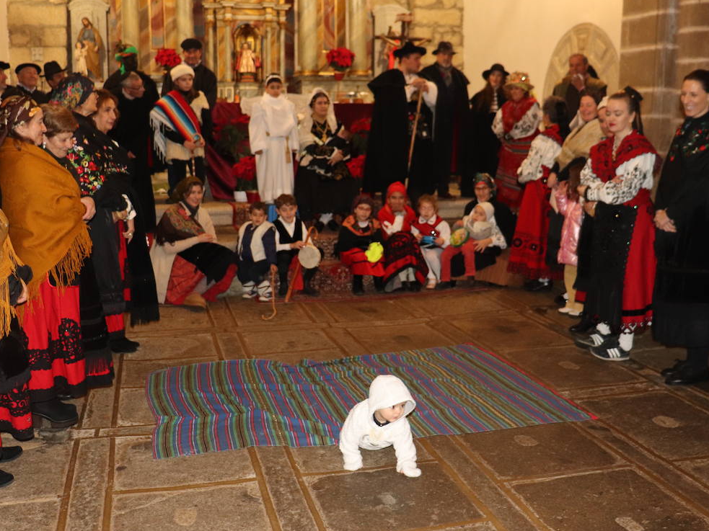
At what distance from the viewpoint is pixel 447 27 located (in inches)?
512

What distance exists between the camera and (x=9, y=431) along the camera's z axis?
12.6ft

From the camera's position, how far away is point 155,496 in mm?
3447

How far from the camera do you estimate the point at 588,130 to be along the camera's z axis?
641 cm

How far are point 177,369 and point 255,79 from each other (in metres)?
8.30

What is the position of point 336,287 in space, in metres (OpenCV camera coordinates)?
(-0.16, 0.20, 7.40)

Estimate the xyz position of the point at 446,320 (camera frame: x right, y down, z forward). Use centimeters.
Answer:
(71, 42, 638)

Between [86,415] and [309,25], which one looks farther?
[309,25]

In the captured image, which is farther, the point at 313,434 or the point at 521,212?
the point at 521,212

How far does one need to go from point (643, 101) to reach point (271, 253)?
4.02m

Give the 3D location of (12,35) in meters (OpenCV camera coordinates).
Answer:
(-4.75, -3.19, 11.56)

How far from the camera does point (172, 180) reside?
8755 millimetres

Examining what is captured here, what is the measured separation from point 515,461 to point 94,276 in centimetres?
233

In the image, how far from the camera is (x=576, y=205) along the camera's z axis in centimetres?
629

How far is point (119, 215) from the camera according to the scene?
4.81 m

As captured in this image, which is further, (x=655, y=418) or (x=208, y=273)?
(x=208, y=273)

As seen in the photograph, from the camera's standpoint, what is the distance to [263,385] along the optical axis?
15.7 ft

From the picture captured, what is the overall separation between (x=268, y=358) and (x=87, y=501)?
6.84 feet

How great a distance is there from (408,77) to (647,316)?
14.5 ft

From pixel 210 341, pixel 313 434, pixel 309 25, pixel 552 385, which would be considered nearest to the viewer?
pixel 313 434

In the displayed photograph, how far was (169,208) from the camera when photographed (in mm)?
6962

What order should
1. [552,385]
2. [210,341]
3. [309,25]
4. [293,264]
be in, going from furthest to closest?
[309,25], [293,264], [210,341], [552,385]

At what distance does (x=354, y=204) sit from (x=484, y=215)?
118cm
